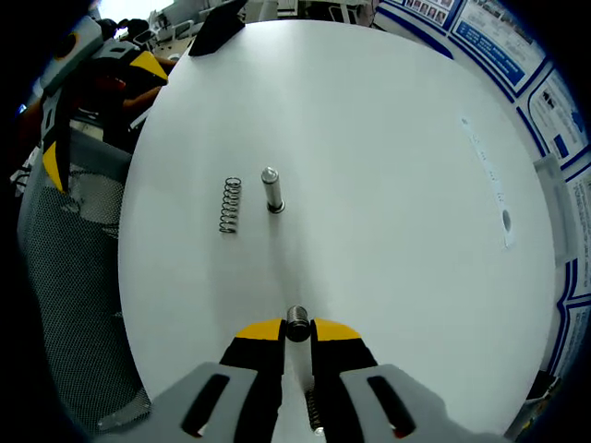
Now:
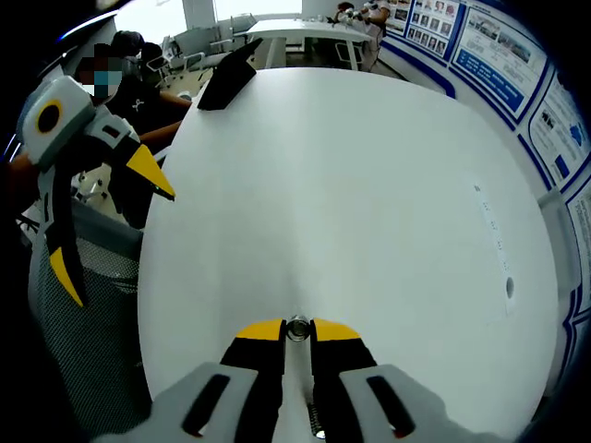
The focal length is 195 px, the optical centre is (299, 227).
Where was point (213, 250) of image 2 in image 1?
[196, 156]
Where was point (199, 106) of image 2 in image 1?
[190, 53]
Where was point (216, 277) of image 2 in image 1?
[196, 179]
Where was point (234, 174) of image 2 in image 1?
[221, 96]
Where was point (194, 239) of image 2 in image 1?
[178, 150]
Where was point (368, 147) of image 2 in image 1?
[354, 76]
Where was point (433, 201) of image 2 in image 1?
[421, 124]
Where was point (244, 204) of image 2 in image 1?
[229, 116]
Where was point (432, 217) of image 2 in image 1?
[421, 136]
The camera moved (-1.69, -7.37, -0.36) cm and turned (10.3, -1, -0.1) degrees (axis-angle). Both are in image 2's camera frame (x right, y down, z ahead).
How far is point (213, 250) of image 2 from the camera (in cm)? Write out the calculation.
Match in image 1: (196, 156)
Lens distortion: too large to triangulate
Depth ≈ 21.0 cm
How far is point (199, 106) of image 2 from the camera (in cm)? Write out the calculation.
Match in image 1: (190, 53)
Lens distortion: too large to triangulate
Depth ≈ 32.9 cm
